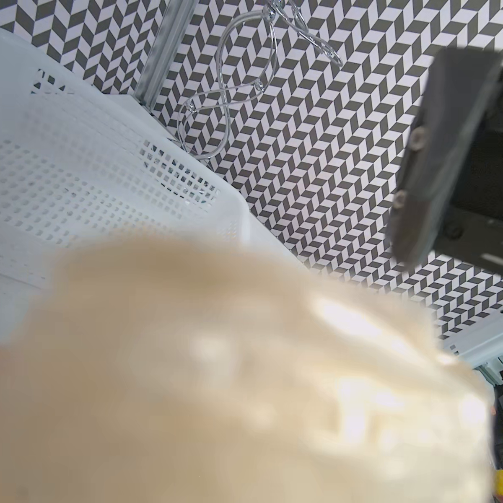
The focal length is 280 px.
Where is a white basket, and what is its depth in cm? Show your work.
Position in the image: (14, 168)
Edge pixels: (6, 275), (78, 77)
Apparent size = sqrt((78 - 6)^2 + (275 - 77)^2) = 211 px
Physical size ≈ 25.3 cm
Distance = focal length * physical size / apparent size = 280 * 25.3 / 211 = 33.6 cm
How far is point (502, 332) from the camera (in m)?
0.39
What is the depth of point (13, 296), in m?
0.28
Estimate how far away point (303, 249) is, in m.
0.75
